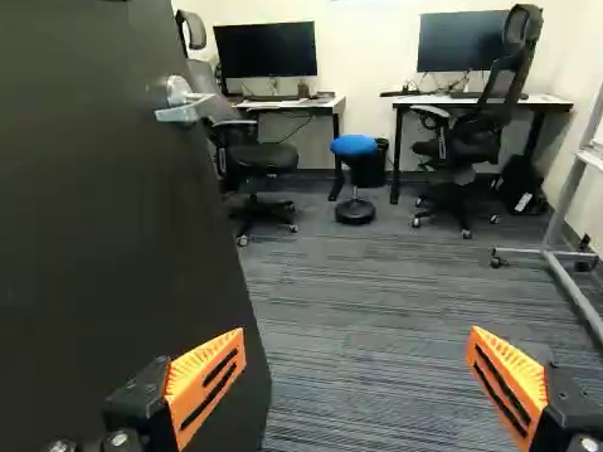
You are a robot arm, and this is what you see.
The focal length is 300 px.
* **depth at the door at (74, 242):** 36.7cm
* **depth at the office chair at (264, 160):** 199.0cm
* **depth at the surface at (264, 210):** 249.5cm
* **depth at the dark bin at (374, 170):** 278.6cm
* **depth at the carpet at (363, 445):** 87.9cm
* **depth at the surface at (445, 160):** 184.0cm
